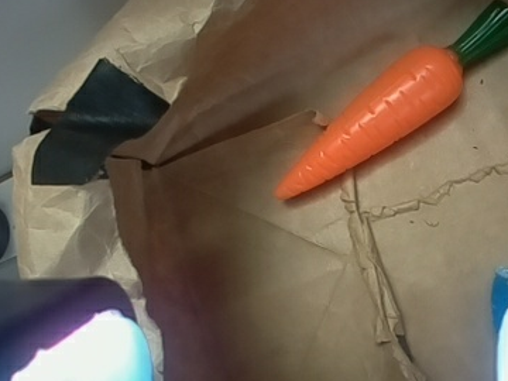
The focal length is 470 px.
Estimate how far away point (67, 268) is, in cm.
12.1
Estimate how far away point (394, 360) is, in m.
0.185
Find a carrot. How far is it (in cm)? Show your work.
Pixel: (425, 82)
Edges: (377, 78), (413, 129)
Size in pixels = sqrt((413 - 377)**2 + (129 - 78)**2) = 62 px
Actual size ~ 2.7 cm
Depth = focal length * actual size / size in pixels = 470 * 2.7 / 62 = 20.5 cm
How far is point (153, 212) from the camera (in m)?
0.232
